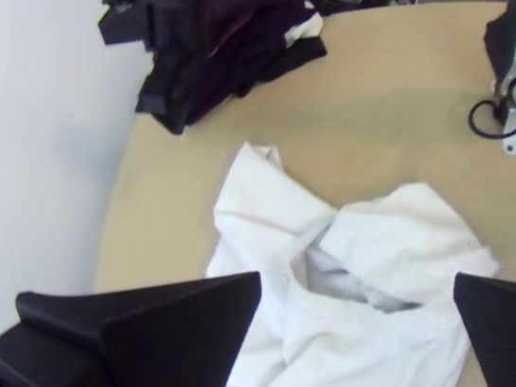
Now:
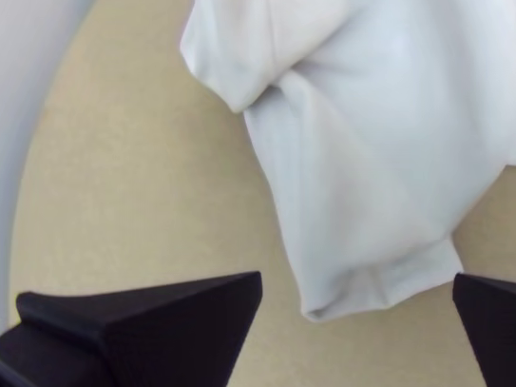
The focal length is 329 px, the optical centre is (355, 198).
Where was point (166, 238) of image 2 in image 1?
out of view
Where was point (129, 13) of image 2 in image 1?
[128, 275]
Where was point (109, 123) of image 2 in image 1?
hidden
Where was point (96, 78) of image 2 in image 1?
hidden
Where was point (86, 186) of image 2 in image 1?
out of view
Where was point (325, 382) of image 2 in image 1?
out of view
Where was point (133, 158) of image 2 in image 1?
hidden
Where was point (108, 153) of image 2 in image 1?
hidden
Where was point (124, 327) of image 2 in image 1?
on the gripper
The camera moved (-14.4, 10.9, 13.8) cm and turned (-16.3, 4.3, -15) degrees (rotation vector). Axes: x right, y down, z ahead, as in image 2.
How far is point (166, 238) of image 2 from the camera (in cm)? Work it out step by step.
In image 1: out of view, so can't triangulate
Estimated depth ≈ 21.5 cm
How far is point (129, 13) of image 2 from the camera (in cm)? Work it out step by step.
In image 1: (128, 275)
Lens distortion: too large to triangulate
Estimated depth ≈ 25.4 cm
